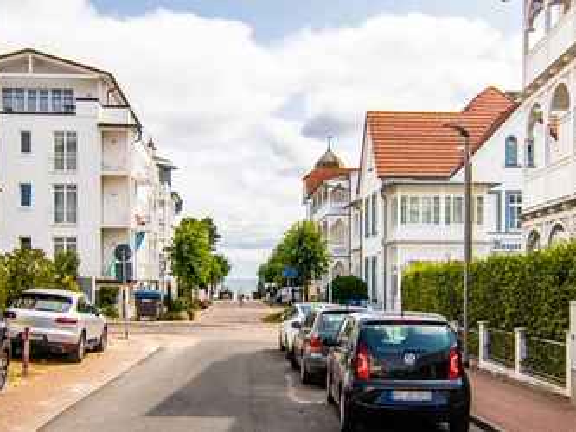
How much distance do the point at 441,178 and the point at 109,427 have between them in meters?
37.5

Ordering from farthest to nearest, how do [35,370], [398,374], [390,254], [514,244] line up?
[390,254] > [514,244] > [35,370] > [398,374]

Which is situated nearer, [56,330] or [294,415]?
[294,415]

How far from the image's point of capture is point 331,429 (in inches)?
517

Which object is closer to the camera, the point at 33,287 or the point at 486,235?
the point at 33,287

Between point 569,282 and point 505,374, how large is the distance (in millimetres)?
4439

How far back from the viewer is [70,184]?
174 feet

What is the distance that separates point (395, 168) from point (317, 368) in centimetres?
3056

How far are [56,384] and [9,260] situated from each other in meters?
7.25

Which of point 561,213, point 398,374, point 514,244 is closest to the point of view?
point 398,374

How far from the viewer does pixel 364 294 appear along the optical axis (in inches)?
2090

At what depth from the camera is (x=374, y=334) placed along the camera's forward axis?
12775 millimetres

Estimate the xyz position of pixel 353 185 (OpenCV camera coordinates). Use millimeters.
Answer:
(4179, -1933, 65544)

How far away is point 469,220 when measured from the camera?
2229cm

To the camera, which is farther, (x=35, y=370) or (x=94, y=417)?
(x=35, y=370)

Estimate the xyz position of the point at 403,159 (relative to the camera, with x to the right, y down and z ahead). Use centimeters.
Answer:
(557, -271, 4956)

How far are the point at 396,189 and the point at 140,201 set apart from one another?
20538 mm

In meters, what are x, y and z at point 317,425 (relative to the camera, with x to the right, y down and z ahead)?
(0.38, 2.75, 13.39)

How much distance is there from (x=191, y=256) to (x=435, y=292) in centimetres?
3991

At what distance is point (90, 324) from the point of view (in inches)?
941

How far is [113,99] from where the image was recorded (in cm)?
5829

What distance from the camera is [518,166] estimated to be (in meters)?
47.6

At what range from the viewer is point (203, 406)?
1487 cm
